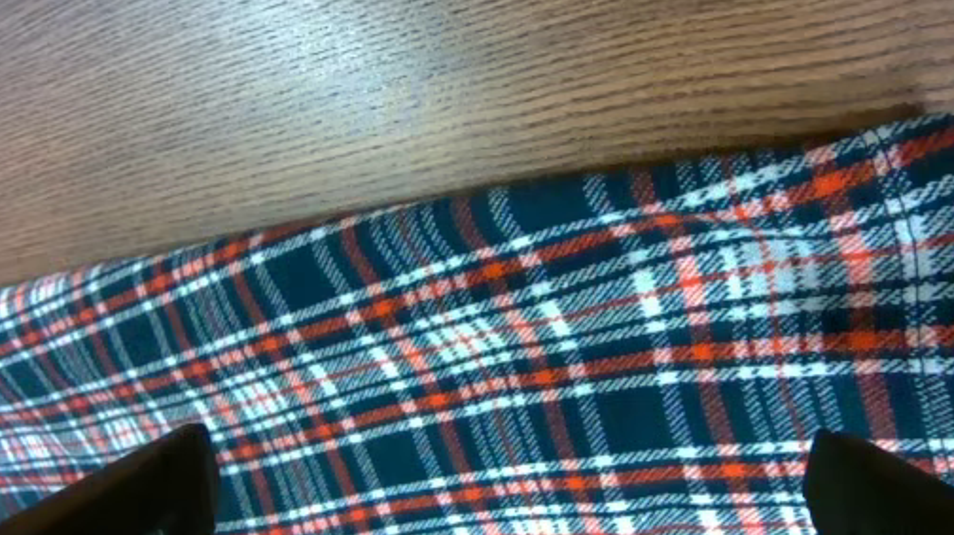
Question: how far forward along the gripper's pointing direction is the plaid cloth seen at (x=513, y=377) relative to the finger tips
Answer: about 82 millimetres

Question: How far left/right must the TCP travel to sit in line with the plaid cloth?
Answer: 4 millimetres left

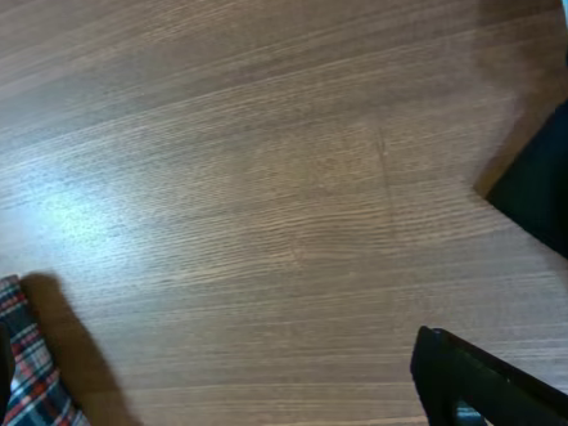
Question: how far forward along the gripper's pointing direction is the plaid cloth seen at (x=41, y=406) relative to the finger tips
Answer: about 166 millimetres

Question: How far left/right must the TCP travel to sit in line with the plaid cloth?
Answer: 151 millimetres left

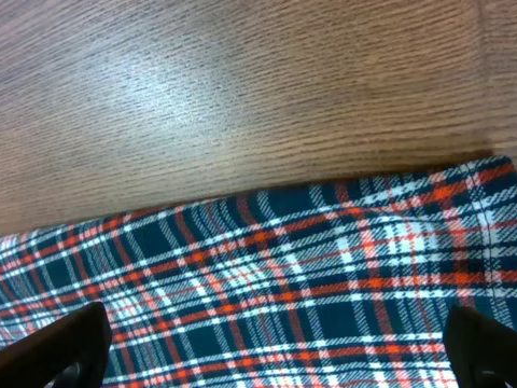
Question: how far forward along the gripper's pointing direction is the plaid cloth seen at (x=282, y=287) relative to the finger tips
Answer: about 78 millimetres

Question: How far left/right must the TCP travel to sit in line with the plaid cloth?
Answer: 2 millimetres left

